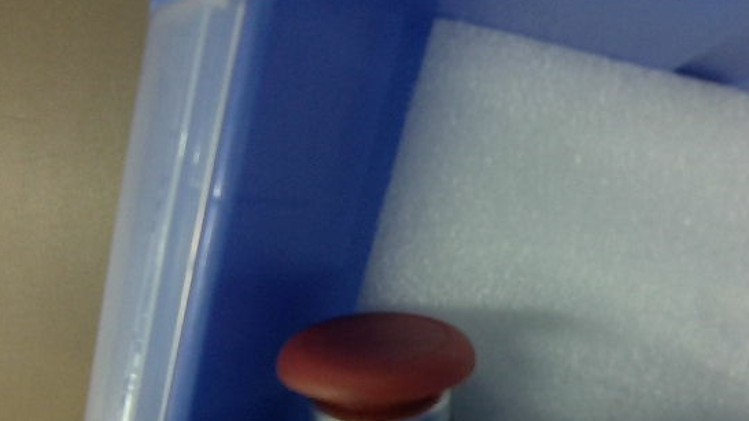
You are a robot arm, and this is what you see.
1. Range to the red-capped button at (373, 365)? Use cm. Digits only.
11.6
2. Could you tell me the width of the red-capped button at (373, 365)? Use cm. Digits only.
3.7
